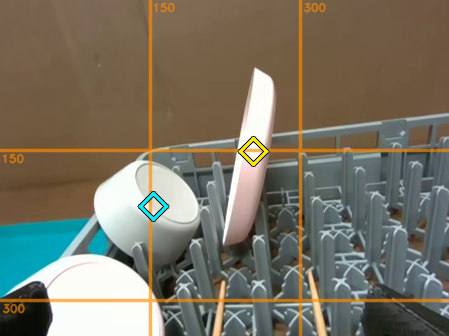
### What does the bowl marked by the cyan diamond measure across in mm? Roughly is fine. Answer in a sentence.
The real width of the bowl marked by the cyan diamond is roughly 107 mm.

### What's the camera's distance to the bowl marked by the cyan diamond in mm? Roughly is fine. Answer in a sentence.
The distance from the camera to the bowl marked by the cyan diamond is 318 mm.

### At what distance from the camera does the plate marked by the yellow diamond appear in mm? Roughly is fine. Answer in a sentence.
The depth at the plate marked by the yellow diamond is 267 mm.

